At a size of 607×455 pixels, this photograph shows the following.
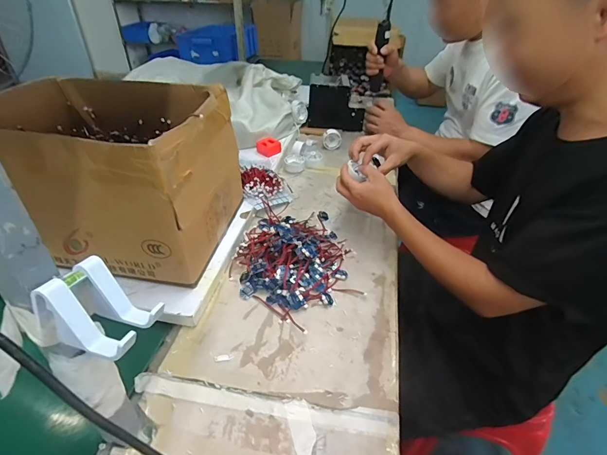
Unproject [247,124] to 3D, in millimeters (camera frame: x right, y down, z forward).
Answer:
(-152, -279, 965)

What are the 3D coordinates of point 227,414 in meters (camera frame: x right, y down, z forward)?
(-0.098, 0.240, 0.459)

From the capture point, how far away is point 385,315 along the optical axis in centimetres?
58.0

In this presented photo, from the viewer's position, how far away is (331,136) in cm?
104.6

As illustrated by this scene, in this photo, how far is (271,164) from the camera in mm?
936

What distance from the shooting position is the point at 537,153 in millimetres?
616

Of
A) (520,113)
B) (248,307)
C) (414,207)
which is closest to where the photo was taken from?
(248,307)

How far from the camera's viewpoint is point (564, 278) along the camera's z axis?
50.2 centimetres

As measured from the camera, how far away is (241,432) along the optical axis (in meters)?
0.442

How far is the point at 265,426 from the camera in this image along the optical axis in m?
0.448

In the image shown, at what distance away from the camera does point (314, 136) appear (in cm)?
111.4

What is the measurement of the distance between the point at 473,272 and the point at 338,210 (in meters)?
0.329

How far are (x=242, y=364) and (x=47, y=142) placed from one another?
1.290 feet

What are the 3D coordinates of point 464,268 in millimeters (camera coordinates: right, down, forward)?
(261, 67, 580)

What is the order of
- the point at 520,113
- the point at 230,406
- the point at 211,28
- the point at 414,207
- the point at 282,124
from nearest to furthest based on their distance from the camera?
the point at 230,406 → the point at 520,113 → the point at 282,124 → the point at 414,207 → the point at 211,28

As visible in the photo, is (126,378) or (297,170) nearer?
(126,378)

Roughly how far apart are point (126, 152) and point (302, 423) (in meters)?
0.404

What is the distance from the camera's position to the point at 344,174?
2.293ft

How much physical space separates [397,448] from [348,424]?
0.063 m

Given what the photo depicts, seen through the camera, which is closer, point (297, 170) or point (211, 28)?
point (297, 170)

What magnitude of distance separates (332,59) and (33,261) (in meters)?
1.428

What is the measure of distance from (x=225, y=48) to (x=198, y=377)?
162.0 centimetres
